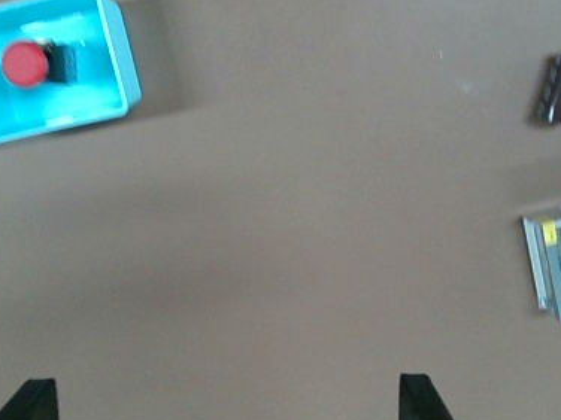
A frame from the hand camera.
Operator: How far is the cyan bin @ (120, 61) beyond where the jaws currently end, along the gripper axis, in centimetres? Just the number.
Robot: 34.1
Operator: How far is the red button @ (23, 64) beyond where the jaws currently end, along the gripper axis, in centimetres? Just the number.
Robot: 31.9
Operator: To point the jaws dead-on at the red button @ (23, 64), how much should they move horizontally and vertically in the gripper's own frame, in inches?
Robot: 7.5 left, 4.8 up
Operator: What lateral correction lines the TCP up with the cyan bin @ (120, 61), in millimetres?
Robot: 117 left
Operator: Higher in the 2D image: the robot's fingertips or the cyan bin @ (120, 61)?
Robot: the cyan bin @ (120, 61)
